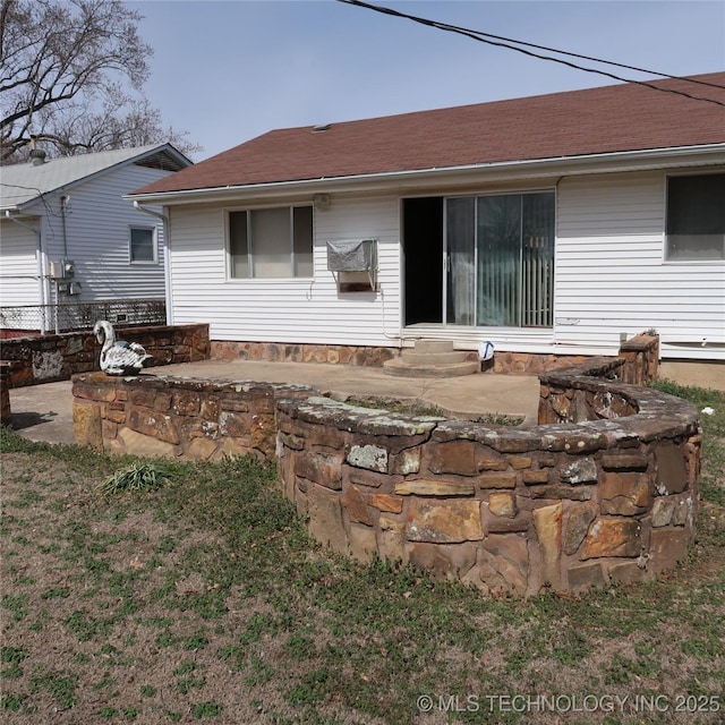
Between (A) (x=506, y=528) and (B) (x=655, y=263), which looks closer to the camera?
(A) (x=506, y=528)

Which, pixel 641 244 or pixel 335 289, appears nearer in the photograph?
pixel 641 244

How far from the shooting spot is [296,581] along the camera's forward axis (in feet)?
11.6

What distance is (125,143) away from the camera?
33.8m

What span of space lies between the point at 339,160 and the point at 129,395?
632 cm

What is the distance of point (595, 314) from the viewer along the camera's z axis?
9.09 metres

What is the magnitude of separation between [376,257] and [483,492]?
24.1ft

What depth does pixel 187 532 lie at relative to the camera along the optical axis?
418 cm

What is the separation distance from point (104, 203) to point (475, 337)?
12045 mm

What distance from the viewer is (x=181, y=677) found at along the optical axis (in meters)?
2.79

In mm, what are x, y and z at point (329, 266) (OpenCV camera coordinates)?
(-506, -1449, 10531)

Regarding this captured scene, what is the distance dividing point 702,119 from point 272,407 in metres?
7.04

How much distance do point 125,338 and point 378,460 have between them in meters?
7.84

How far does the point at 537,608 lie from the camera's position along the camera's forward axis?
10.5 ft

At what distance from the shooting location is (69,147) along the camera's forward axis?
1255 inches

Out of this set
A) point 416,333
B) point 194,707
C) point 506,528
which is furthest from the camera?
point 416,333

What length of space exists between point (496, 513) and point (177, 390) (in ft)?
10.1

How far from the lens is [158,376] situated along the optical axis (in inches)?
232

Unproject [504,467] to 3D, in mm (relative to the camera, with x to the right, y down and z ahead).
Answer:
(673, 496, 3293)

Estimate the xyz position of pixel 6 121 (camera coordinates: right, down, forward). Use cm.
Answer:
(-1557, -1052, 3039)

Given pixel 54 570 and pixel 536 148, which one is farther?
pixel 536 148

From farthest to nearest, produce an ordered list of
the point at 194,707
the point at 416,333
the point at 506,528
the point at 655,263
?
the point at 416,333, the point at 655,263, the point at 506,528, the point at 194,707

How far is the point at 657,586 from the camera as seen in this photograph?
11.0 ft
